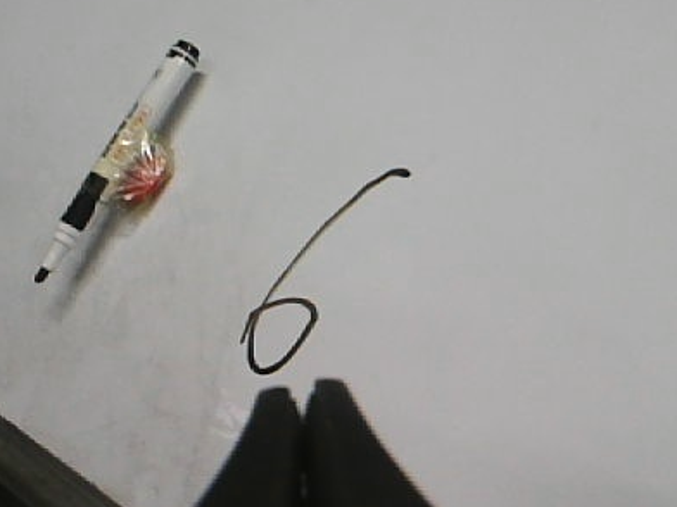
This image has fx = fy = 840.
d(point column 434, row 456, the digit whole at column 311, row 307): 80 mm
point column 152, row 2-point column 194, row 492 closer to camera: point column 194, row 492
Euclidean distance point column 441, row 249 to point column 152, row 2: 262 mm
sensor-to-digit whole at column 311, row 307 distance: 337 mm
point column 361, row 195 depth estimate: 346 mm
